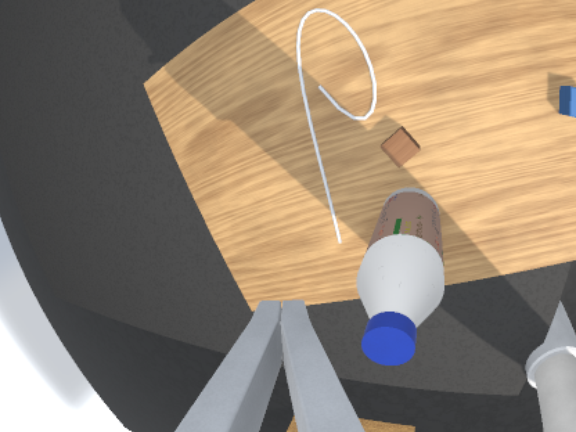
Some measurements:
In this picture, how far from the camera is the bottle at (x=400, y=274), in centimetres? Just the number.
17.8
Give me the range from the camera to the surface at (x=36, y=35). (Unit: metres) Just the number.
0.444
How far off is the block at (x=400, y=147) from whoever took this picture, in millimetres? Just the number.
271
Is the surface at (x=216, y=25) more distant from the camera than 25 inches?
No.
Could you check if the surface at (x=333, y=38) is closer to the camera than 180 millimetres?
No.
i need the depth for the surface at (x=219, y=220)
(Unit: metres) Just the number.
0.424
